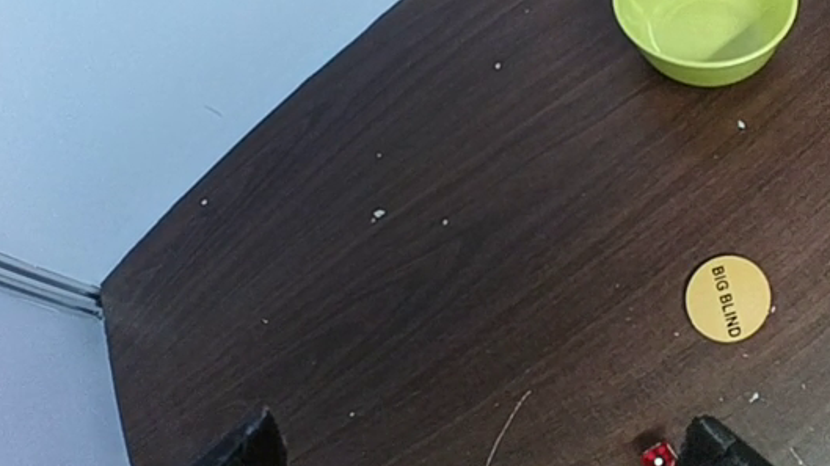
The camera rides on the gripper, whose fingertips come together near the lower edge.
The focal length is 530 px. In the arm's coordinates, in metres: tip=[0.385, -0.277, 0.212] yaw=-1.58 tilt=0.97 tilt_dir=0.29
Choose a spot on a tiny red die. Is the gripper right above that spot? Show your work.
Tiny red die: pixel (658, 460)
Spot straight below the gripper: (621, 436)
Gap right in the picture ≈ 0.020 m
Gap up in the picture ≈ -0.015 m
Picture right, in the arm's axes = (cos(yaw), sin(yaw)) = (cos(-1.58), sin(-1.58)) = (-0.009, -1.000)
Picture up, in the arm's axes = (-sin(yaw), cos(yaw)) = (1.000, -0.009)
Move = gap right · picture right + gap up · picture up = 0.020 · (-0.009, -1.000) + (-0.015) · (1.000, -0.009) = (-0.015, -0.020) m
Goal = tip + move = (0.385, -0.277) + (-0.015, -0.020) = (0.370, -0.297) m
Length of the move = √((-0.015)² + (-0.020)²) = 0.025 m
Lined up (within 0.02 m)? 0.025 ≥ 0.02, so no
